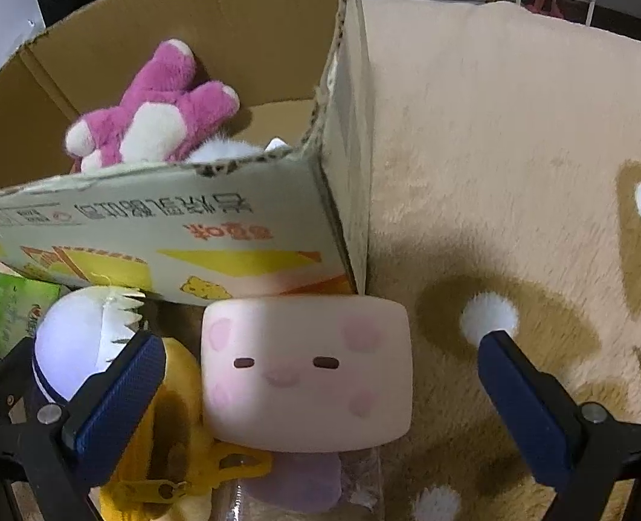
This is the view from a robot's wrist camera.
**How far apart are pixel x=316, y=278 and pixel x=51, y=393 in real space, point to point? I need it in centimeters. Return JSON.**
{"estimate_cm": 12.6}

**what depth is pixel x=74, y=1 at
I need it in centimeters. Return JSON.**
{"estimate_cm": 61.3}

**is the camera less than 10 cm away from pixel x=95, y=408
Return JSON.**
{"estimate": true}

